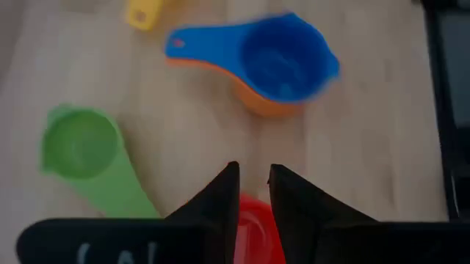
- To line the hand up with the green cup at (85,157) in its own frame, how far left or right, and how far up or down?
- Left: 0.142 metres and down: 0.033 metres
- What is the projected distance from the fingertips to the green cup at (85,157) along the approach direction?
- 0.090 metres
